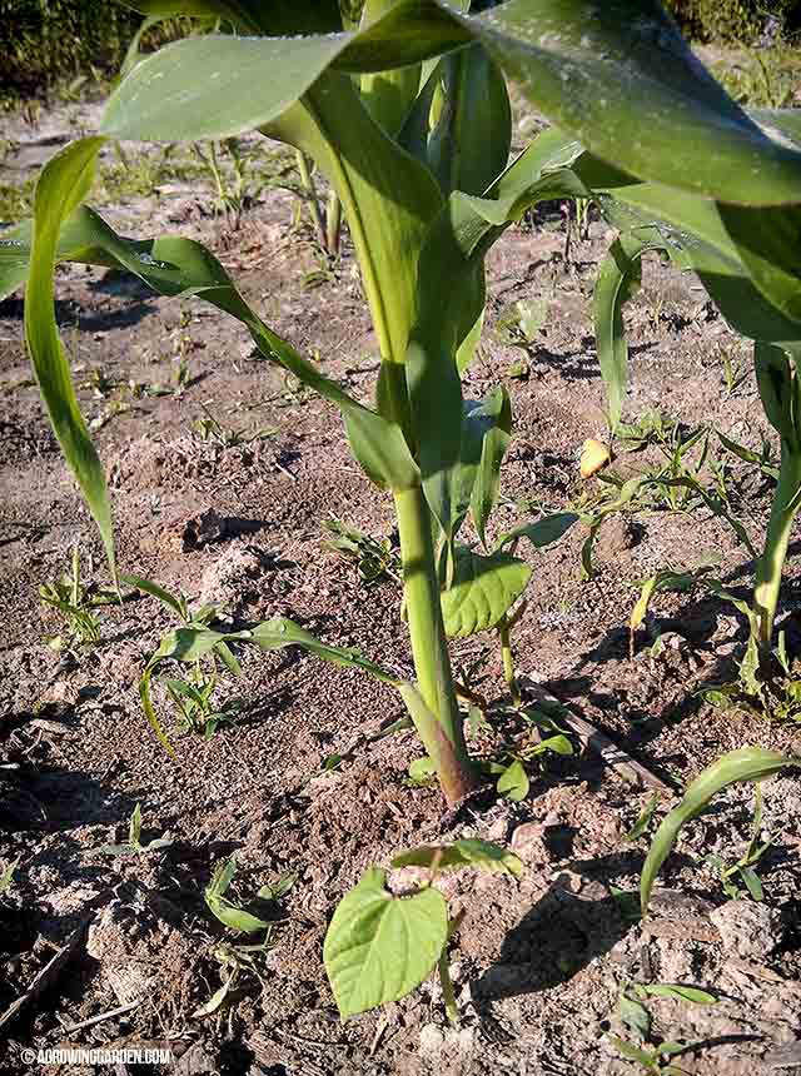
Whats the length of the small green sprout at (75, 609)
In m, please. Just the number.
0.063

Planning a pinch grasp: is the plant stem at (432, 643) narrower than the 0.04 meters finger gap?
yes

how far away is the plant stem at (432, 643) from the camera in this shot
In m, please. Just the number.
0.788

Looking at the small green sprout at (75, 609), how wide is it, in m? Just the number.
0.043

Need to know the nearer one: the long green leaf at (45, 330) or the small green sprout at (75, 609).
long green leaf

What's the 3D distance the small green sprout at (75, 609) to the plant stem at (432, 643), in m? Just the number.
0.286

